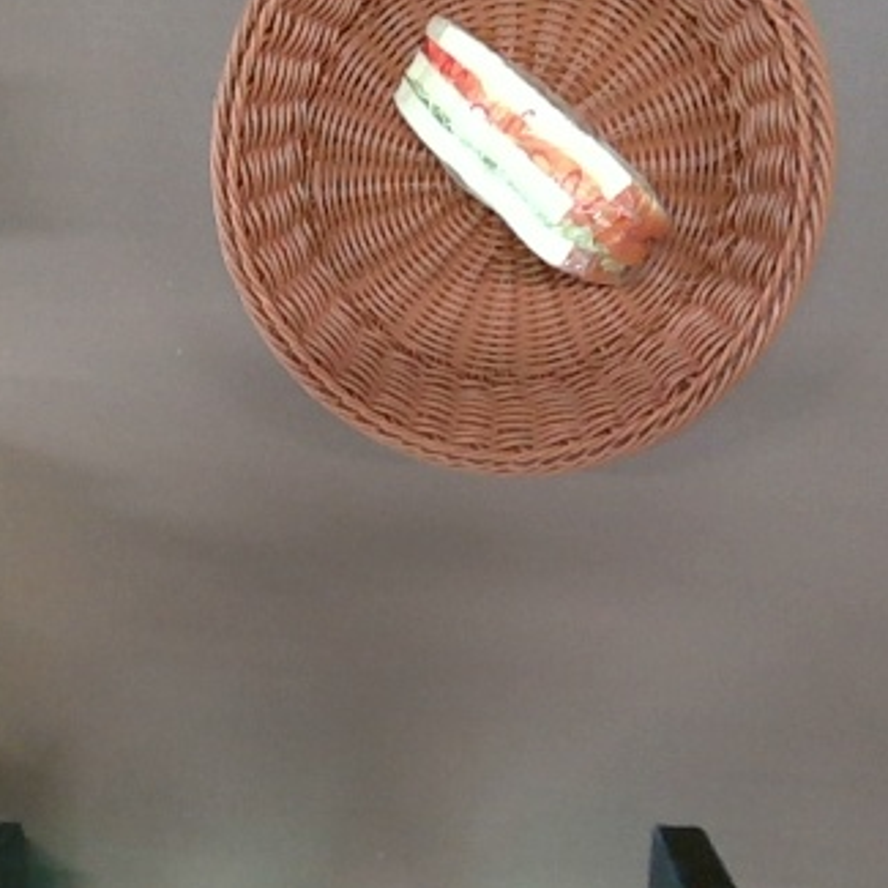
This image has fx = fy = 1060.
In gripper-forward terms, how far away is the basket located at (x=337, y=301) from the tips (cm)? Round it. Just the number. 43
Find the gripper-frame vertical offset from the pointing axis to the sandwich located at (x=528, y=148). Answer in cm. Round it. up by 15
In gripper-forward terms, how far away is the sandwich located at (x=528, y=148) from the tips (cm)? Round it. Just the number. 32
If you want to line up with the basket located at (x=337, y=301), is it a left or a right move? left
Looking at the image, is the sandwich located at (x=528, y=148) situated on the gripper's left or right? right
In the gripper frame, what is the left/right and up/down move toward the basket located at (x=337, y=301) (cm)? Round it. left by 3 and up by 9
